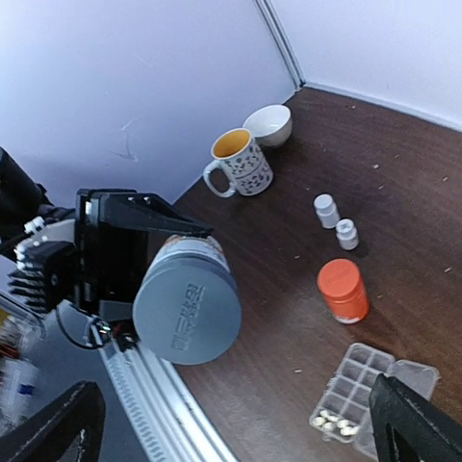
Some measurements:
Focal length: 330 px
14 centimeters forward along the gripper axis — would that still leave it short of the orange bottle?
yes

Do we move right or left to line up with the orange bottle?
right

